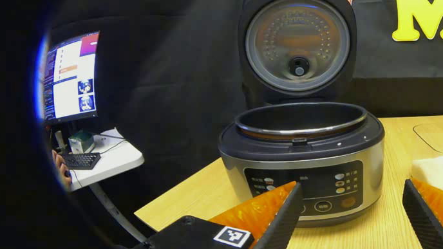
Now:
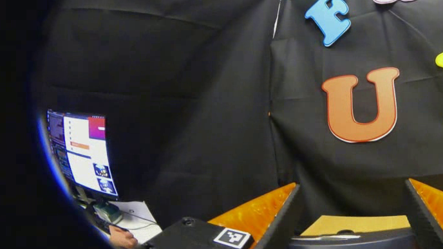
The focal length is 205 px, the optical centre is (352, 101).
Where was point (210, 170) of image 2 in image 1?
[183, 78]
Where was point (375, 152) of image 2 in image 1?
hidden
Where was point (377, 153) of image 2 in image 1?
hidden
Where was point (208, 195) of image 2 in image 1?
[179, 102]
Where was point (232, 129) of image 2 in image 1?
[207, 40]
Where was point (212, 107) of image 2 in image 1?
[192, 22]
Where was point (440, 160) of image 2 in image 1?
[382, 66]
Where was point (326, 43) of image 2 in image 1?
out of view
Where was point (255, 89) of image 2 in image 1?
[230, 8]
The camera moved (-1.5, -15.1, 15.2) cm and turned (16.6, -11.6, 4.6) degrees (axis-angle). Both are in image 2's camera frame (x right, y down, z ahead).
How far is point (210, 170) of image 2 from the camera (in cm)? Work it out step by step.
In image 1: (183, 78)
Lens distortion: too large to triangulate
Depth by eye ≈ 59.8 cm
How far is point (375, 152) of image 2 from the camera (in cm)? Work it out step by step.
In image 1: hidden, so can't triangulate
Depth by eye ≈ 64.9 cm
